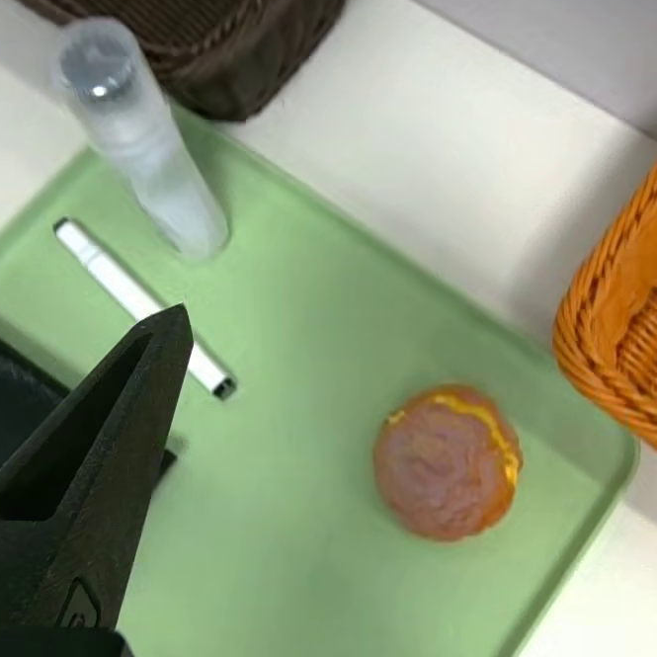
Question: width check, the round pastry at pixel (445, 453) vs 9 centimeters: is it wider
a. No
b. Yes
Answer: a. No

